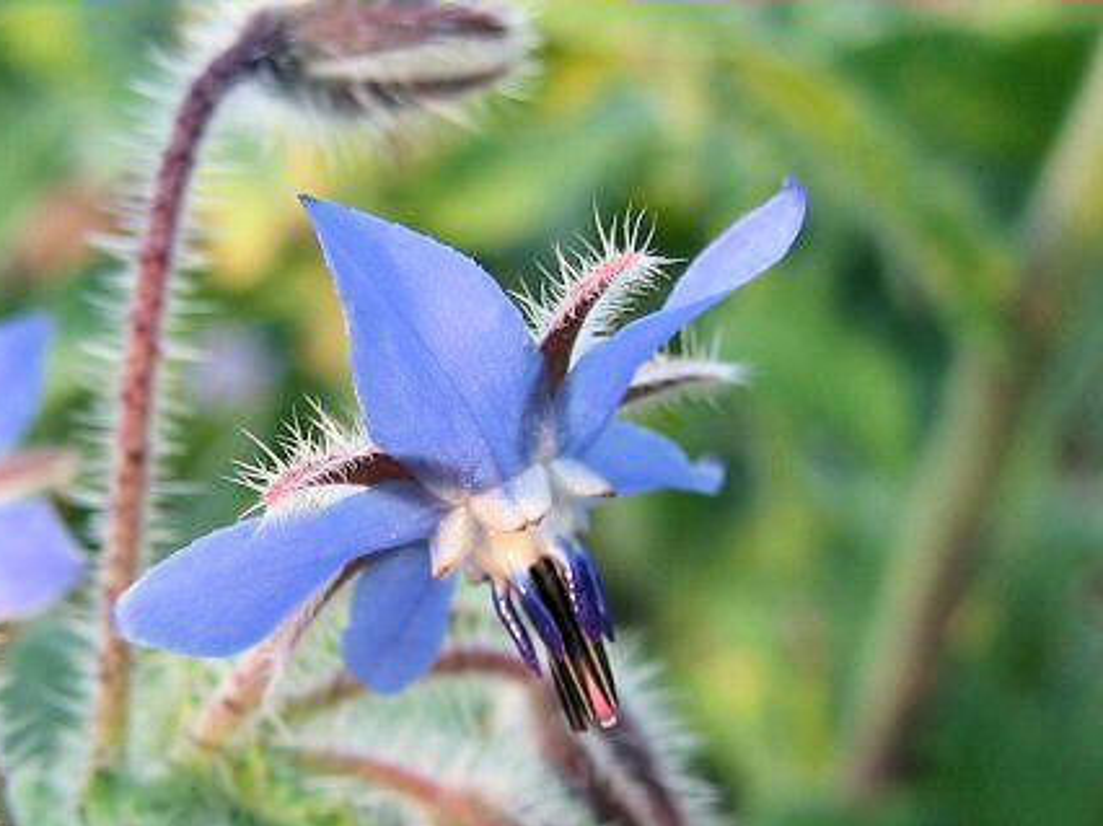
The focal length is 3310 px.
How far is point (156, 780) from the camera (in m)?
0.125
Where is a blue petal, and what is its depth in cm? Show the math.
Location: (265, 570)
Endpoints: (122, 633), (428, 501)
Span in the image = sqrt((428 - 122)**2 + (633 - 501)**2) = 333 px
Real span ~ 1.1 cm
Depth = focal length * real span / span in the image = 3310 * 1.1 / 333 = 10.9 cm
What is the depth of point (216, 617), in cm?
10.6
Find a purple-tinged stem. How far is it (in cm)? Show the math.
Location: (148, 363)
Endpoints: (102, 757), (257, 16)
Span in the image = sqrt((257 - 102)**2 + (757 - 16)**2) = 757 px
Real span ~ 2.8 cm
Depth = focal length * real span / span in the image = 3310 * 2.8 / 757 = 12.2 cm
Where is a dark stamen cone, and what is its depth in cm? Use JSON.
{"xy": [576, 653], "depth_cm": 11.3}
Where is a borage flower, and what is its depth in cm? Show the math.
Location: (459, 462)
Endpoints: (190, 653), (801, 198)
Span in the image = sqrt((801 - 190)**2 + (653 - 198)**2) = 762 px
Real span ~ 2.5 cm
Depth = focal length * real span / span in the image = 3310 * 2.5 / 762 = 10.9 cm
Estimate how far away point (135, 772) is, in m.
0.126
